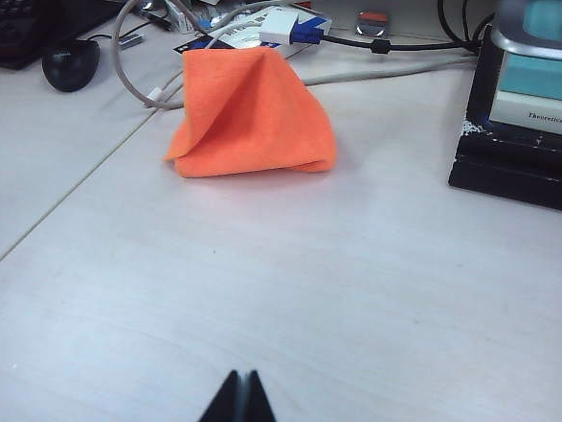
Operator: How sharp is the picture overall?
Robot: Somewhat soft and grainy.
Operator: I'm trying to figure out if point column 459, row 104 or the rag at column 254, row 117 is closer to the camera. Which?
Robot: The rag at column 254, row 117.
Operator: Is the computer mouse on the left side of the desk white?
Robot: No, it's black.
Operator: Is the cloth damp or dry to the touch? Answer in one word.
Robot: Unknown
